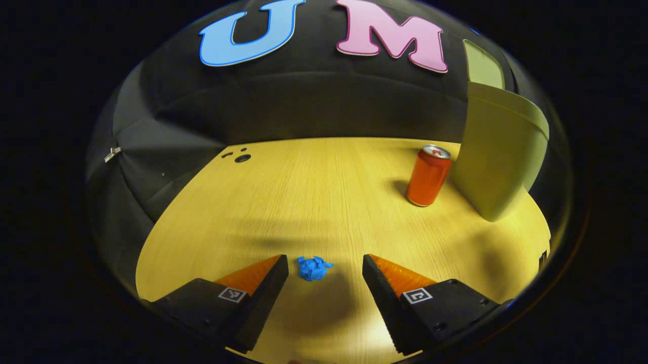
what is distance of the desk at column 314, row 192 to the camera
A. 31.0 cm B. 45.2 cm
A

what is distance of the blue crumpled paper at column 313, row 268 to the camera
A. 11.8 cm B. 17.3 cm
B

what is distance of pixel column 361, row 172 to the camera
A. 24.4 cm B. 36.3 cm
B

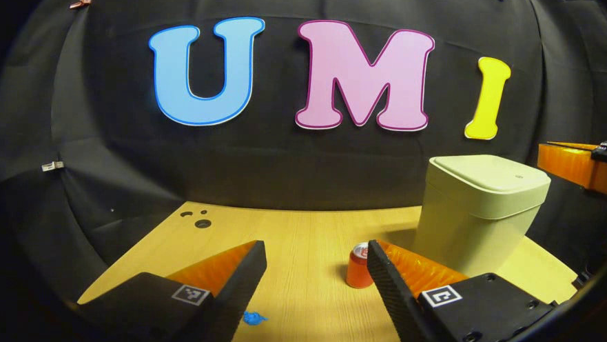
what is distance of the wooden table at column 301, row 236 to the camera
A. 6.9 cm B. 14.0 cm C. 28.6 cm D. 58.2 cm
D

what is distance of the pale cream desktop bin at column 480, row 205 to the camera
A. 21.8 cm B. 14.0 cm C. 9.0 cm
A

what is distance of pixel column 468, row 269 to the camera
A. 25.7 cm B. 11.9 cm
A

